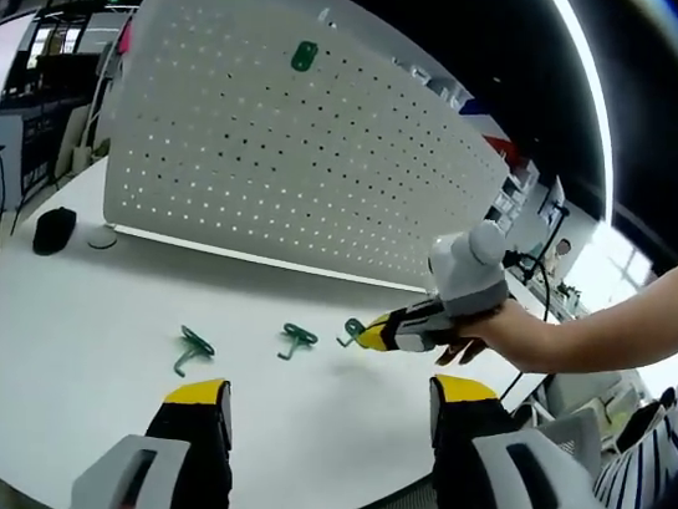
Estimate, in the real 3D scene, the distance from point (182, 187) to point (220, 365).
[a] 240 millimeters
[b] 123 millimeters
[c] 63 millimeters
[a] 240 millimeters

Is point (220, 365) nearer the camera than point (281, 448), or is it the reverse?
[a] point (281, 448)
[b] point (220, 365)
[a] point (281, 448)

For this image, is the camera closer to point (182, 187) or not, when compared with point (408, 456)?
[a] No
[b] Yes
[a] No

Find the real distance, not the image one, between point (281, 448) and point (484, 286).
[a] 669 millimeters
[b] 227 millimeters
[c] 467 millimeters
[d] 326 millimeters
[b] 227 millimeters

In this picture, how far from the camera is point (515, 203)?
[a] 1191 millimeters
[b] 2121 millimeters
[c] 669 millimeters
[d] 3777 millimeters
[d] 3777 millimeters

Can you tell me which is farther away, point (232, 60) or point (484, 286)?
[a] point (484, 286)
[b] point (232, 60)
[b] point (232, 60)

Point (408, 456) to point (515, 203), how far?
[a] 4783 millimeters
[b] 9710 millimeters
[a] 4783 millimeters

